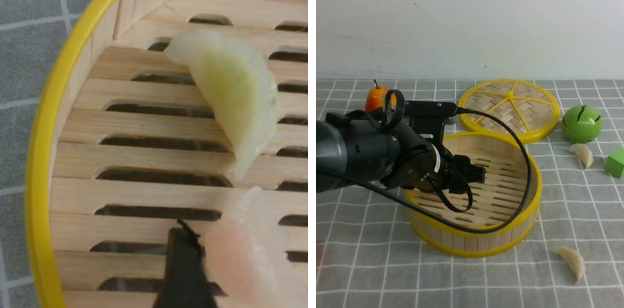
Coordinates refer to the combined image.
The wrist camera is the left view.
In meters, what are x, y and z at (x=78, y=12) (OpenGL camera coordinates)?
(-0.038, 0.071, -0.211)

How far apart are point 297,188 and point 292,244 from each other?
2.4 cm

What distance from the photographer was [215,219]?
6.62 inches

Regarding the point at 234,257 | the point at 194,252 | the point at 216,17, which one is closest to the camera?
the point at 194,252

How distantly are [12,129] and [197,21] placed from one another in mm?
98

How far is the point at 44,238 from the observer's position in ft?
0.41

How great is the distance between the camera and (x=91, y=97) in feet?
0.57

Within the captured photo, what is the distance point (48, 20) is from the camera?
20.8cm

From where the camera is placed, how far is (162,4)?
0.613 ft

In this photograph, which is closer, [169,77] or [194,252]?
[194,252]

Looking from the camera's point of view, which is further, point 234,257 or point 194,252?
point 234,257

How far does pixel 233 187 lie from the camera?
0.570ft

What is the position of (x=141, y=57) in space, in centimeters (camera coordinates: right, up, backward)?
(-0.5, 4.1, -17.9)

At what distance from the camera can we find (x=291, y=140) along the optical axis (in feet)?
0.59

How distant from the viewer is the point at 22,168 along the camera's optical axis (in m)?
0.19

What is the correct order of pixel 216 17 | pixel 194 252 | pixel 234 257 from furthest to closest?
pixel 216 17
pixel 234 257
pixel 194 252

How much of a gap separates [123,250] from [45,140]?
5.7 centimetres

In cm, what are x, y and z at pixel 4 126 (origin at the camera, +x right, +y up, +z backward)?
(-6.9, 1.3, -19.3)

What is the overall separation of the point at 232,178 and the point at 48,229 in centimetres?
8.1

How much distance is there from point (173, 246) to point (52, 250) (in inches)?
1.59

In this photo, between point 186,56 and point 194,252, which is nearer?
point 194,252

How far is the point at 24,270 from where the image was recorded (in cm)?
18.0

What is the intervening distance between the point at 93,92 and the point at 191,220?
0.214ft
